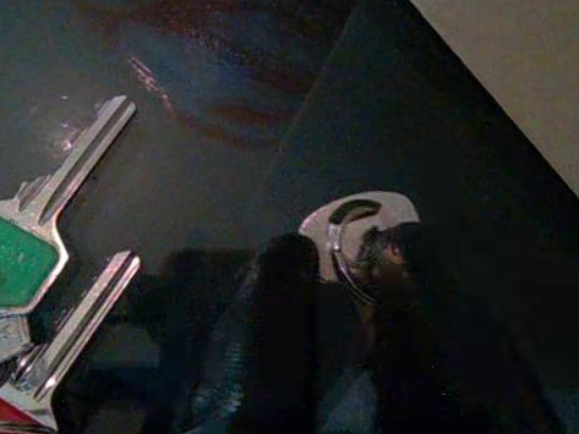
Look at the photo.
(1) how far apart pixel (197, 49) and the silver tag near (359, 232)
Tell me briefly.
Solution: distance from pixel (197, 49) to the silver tag near (359, 232) is roughly 5.9 cm
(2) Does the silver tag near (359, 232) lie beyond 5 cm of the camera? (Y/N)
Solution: Y.
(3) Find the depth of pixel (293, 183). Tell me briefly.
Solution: The depth of pixel (293, 183) is 11.8 cm.
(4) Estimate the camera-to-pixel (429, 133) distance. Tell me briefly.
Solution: Pixel (429, 133) is at a depth of 12.7 cm.
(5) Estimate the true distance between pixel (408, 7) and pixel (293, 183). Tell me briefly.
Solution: The straight-line distance between pixel (408, 7) and pixel (293, 183) is 5.9 cm.
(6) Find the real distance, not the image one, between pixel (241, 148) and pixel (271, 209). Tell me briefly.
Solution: Measured point to point, pixel (241, 148) and pixel (271, 209) are 1.6 cm apart.
